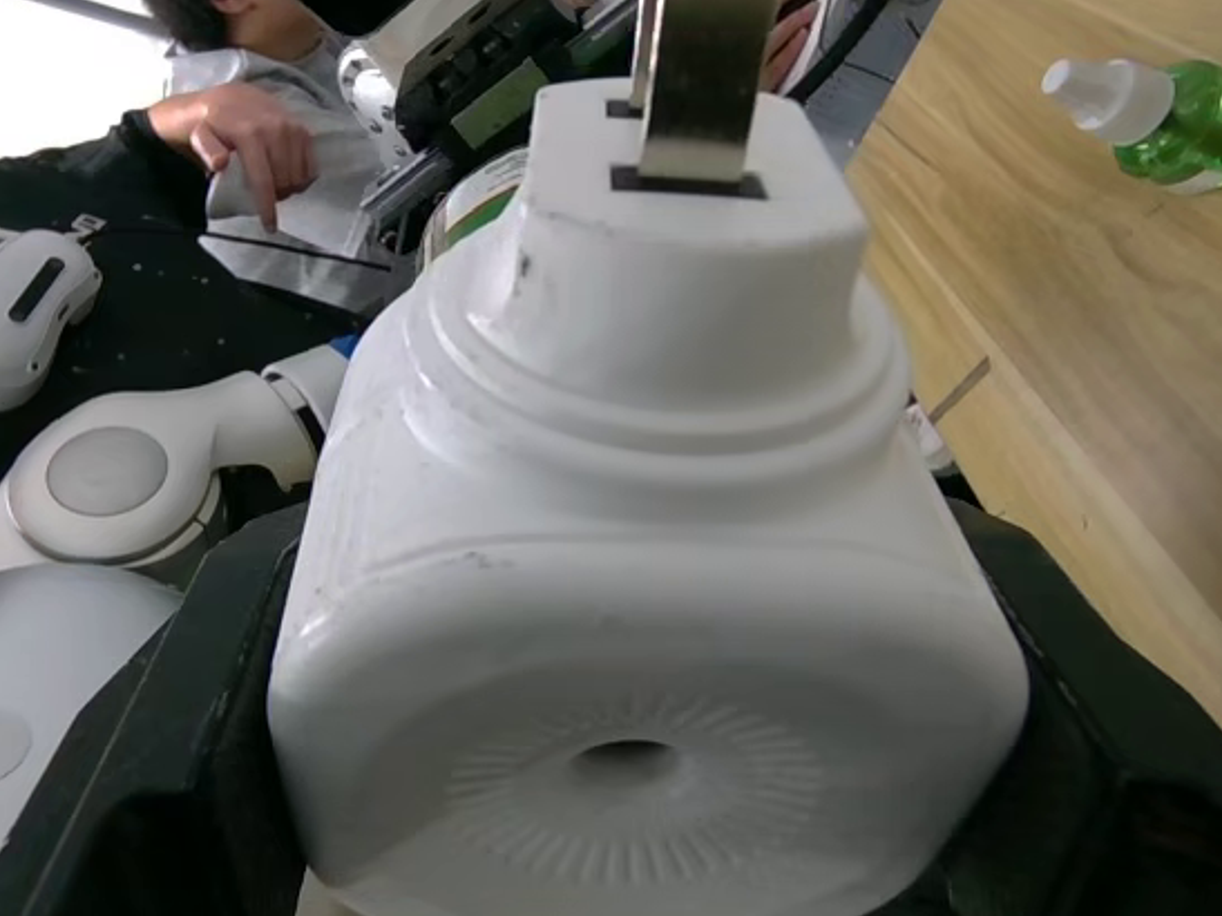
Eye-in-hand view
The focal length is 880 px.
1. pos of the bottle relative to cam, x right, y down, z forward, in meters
(0.247, -0.114, 0.328)
